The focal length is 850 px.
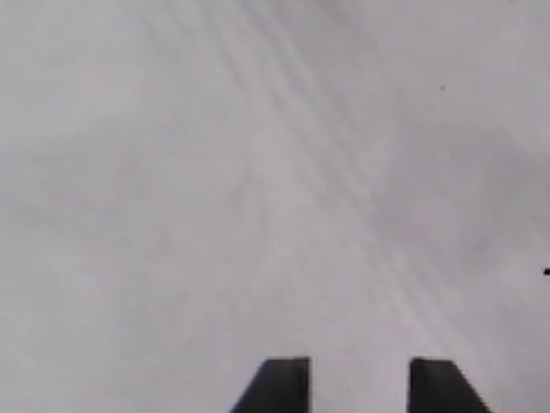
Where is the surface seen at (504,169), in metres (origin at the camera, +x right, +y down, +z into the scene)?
(0.085, -0.014, 0.309)

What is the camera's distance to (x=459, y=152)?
0.313 meters

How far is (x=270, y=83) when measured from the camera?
1.053ft

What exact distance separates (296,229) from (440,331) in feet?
0.209

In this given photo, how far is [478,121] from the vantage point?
317 mm

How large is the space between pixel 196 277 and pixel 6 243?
0.072m

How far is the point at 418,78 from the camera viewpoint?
1.053 feet

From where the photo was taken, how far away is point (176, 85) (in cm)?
32.3

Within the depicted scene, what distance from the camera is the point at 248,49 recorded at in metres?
0.315

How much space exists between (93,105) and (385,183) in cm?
11.5

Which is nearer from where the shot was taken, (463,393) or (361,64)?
(463,393)

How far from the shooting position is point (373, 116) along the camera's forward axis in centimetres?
31.9

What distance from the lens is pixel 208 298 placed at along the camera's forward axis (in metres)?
0.307

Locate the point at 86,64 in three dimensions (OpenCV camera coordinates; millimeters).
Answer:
(-70, -53, 327)

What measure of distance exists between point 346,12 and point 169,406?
0.504ft

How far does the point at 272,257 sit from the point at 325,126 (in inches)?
2.12

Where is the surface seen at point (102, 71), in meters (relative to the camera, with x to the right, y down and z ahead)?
(-0.064, -0.051, 0.326)

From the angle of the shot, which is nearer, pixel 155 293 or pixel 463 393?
pixel 463 393

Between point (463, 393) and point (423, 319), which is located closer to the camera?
point (463, 393)

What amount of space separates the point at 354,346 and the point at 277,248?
0.045 m

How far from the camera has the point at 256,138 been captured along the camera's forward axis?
12.70 inches
